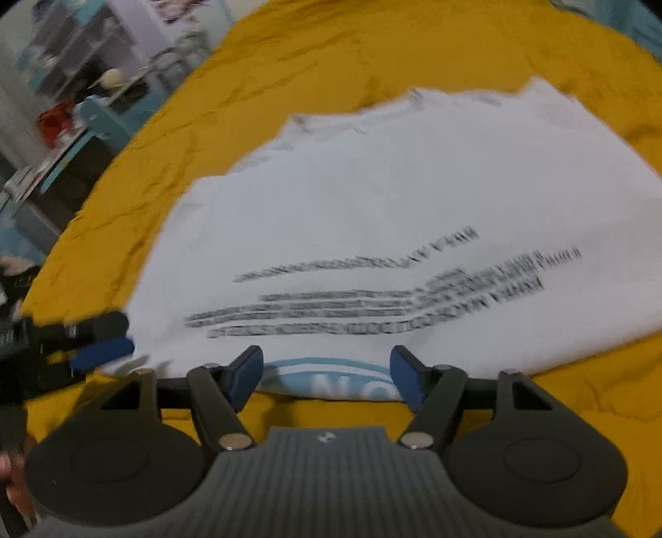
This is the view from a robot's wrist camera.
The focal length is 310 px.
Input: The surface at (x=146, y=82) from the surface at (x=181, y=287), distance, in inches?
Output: 71.1 inches
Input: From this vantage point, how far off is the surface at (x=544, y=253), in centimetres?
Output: 14.8 centimetres
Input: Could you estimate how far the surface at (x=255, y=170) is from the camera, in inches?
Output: 11.9 inches
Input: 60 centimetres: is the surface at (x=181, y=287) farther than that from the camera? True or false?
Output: false
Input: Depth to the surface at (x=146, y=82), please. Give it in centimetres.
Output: 128.2 centimetres
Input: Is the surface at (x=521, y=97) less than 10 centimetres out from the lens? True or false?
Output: false
